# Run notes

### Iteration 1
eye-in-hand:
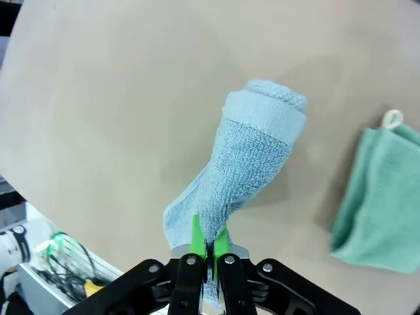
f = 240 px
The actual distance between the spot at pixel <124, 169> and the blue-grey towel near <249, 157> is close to thirty centimetres.
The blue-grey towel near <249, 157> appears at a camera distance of twelve centimetres.

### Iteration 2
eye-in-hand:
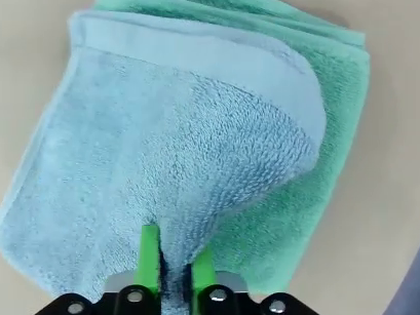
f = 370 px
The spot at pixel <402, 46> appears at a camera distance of twenty-one centimetres.
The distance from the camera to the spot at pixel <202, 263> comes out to thirteen centimetres.
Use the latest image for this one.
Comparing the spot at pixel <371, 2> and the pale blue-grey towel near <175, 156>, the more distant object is the spot at pixel <371, 2>.
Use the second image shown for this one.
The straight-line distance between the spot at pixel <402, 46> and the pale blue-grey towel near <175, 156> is seventeen centimetres.
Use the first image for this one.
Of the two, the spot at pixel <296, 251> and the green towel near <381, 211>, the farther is the spot at pixel <296, 251>.
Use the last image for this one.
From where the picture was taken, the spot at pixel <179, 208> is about fourteen centimetres away.
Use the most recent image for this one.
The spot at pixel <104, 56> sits twenty-one centimetres from the camera.
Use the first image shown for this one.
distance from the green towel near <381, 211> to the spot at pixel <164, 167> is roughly thirty centimetres
